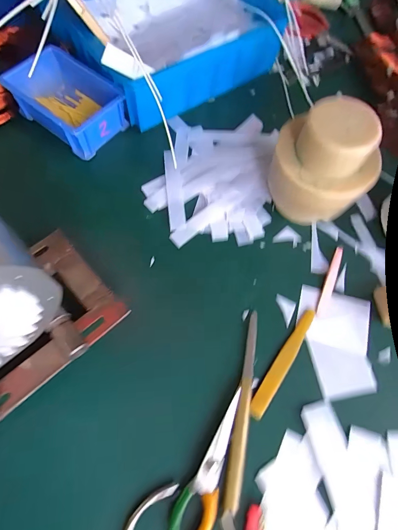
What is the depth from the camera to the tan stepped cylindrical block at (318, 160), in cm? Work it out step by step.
Opposite edges: (325, 97), (325, 221)
Physical span parallel to the image plane ≈ 14.2 cm
Span in pixels = 221 - 97 = 124 px
Focal length ≈ 310 px
Depth = focal length * physical span / span in pixels = 310 * 14.2 / 124 = 35.5 cm
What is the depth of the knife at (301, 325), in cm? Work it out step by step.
Opposite edges: (342, 256), (251, 417)
Physical span parallel to the image plane ≈ 20.9 cm
Span in pixels = sqrt((342 - 251)^2 + (417 - 256)^2) = 185 px
Depth = focal length * physical span / span in pixels = 310 * 20.9 / 185 = 35.0 cm
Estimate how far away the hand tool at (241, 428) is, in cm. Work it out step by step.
Opposite edges: (255, 310), (229, 516)
Physical span parallel to the image plane ≈ 21.2 cm
Span in pixels = sqrt((255 - 229)^2 + (516 - 310)^2) = 208 px
Depth = focal length * physical span / span in pixels = 310 * 21.2 / 208 = 31.6 cm
